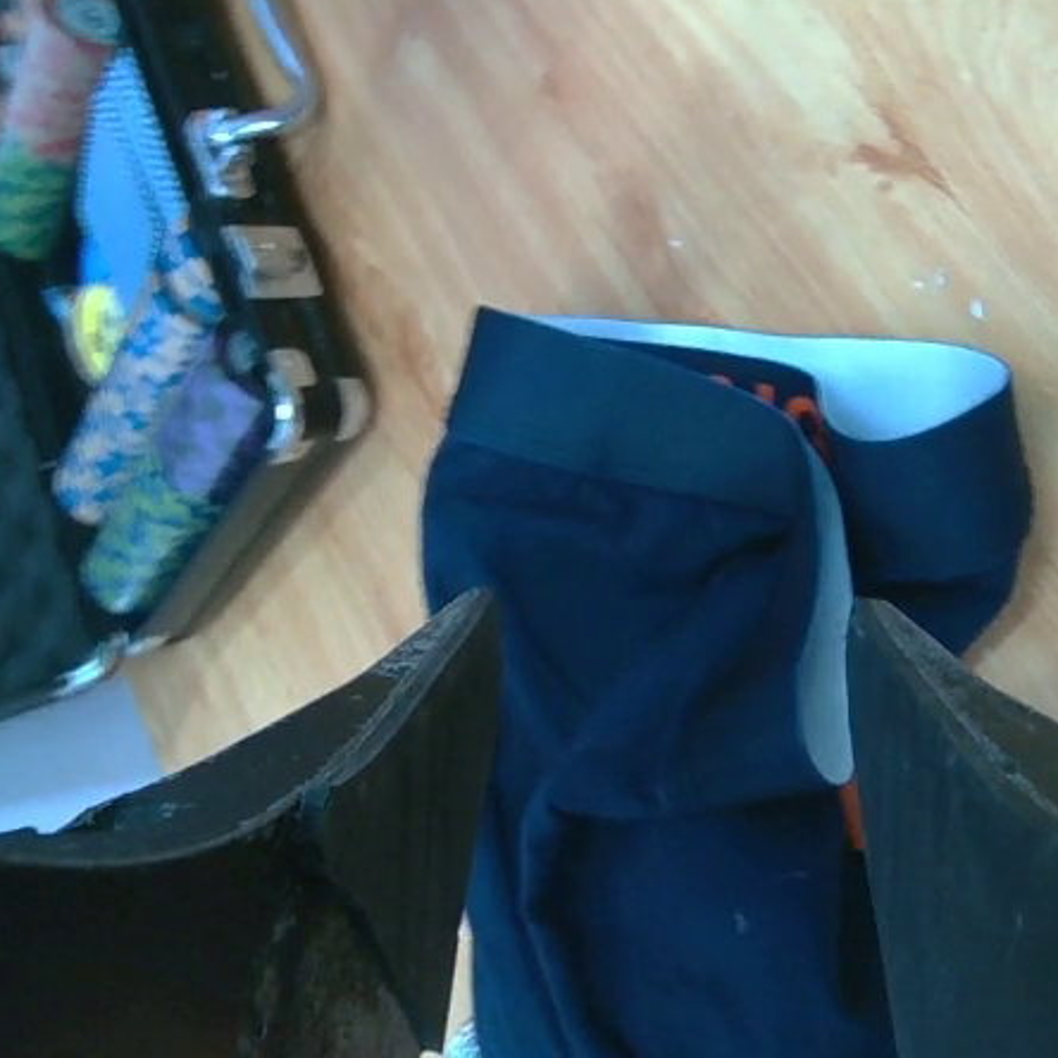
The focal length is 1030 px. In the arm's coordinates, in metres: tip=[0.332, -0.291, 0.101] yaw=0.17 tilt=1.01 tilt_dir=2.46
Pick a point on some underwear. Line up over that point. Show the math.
Underwear: pixel (706, 480)
Going straight down, the gripper lands at: (904, 552)
Gap right in the picture ≈ -0.048 m
Gap up in the picture ≈ 0.007 m
Picture right, in the arm's axes = (cos(yaw), sin(yaw)) = (cos(0.17), sin(0.17)) = (0.986, 0.169)
Picture up, in the arm's axes = (-sin(yaw), cos(yaw)) = (-0.169, 0.986)
Move = gap right × picture right + gap up × picture up = -0.048 × (0.986, 0.169) + 0.007 × (-0.169, 0.986) = (-0.049, -0.001) m
Target = tip + move = (0.332, -0.291) + (-0.049, -0.001) = (0.283, -0.292) m
Length of the move = √((-0.049)² + (-0.001)²) = 0.049 m
Already lined up (within 0.02 m)? 0.049 ≥ 0.02, so no
